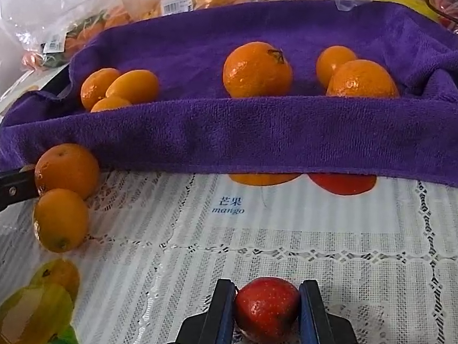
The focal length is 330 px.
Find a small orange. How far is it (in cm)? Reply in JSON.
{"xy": [255, 69], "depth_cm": 18.1}
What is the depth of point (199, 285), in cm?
13.6
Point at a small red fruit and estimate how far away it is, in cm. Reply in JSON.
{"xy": [267, 302], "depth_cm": 10.4}
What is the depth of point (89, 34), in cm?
36.6
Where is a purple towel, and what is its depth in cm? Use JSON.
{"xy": [430, 133], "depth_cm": 14.2}
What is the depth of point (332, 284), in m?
0.129
